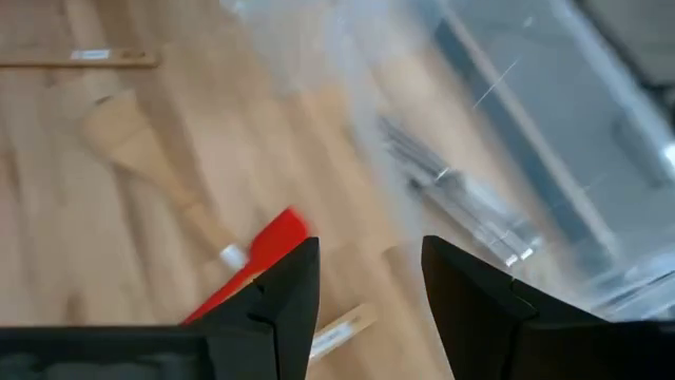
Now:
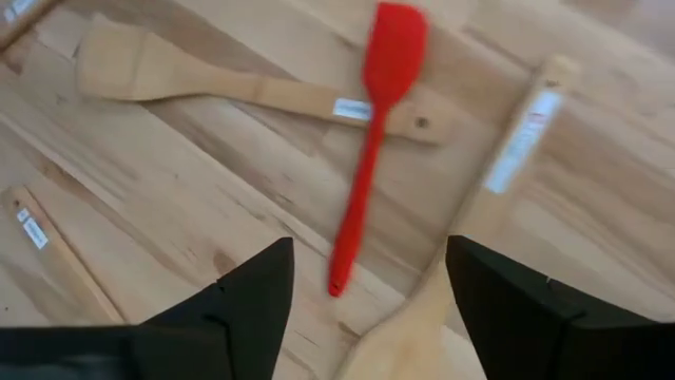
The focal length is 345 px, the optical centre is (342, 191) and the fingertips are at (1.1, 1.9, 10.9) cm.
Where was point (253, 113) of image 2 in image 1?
[174, 219]
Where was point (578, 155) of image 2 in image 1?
out of view
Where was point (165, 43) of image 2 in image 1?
[155, 139]
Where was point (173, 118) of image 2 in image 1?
[123, 187]
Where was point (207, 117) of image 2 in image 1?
[145, 201]
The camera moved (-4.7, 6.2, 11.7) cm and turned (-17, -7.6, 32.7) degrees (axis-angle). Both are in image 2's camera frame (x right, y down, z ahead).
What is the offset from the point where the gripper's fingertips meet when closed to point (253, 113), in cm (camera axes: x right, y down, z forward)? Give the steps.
In image 1: (174, 219)
Lens distortion: small
Corrected for the turn = (174, 219) rotated by (17, 7.6, -32.7) degrees = (239, 192)
Shift in y = 192 − 113 = 79 px
Pixels from centre = 192 − 191 = 1 px
Depth = (focal length × move down − pixels from centre × move ahead) / shift = (345 × 6.2 − 1 × 11.7) / 79 = (2139 − 11.7) / 79 = 2127.3 / 79 = 26.9 cm
Right of the camera = (x − centre x) × depth / focal length = (253 − 342) × 26.9 / 345 = -6.9 cm
Down from the camera = (y − centre y) × depth / focal length = (113 − 191) × 26.9 / 345 = -6.1 cm
Offset = (right, down, depth) − fingertips = (-6.9, -6.1, 26.9) − (1.1, 1.9, 10.9) = (-8.0, -8.0, 16.0) cm
Would closing now pinch that exact spot? no
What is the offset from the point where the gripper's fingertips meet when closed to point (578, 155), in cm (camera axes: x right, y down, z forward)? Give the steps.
In image 1: out of view, so can't triangulate
Depth by eye ≈ 21.8 cm
Right of the camera ≈ 15.1 cm
Down from the camera ≈ -2.3 cm
Offset = (right, down, depth) − fingertips = (15.1, -2.3, 21.8) − (1.1, 1.9, 10.9) = (14.0, -4.2, 10.9) cm
Would closing now pinch that exact spot? no
